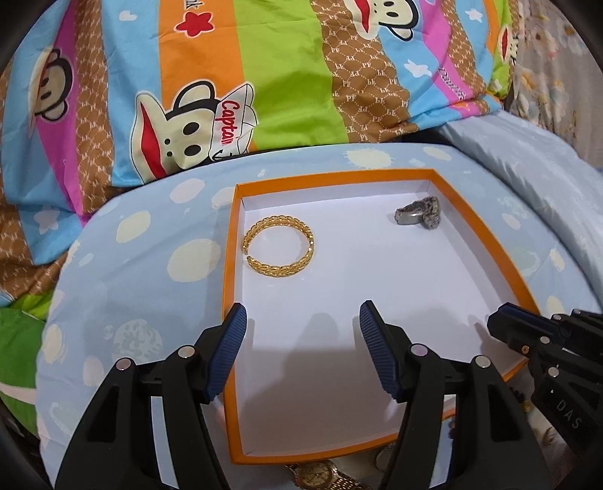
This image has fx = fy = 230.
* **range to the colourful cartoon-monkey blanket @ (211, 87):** 27.8cm
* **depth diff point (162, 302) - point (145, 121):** -10.4cm
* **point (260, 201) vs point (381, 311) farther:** Point (260, 201)
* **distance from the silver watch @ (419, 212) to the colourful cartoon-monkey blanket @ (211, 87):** 33.7cm
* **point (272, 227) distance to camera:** 20.2cm
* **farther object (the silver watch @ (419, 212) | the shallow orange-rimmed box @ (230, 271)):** The silver watch
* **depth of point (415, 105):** 33.6cm
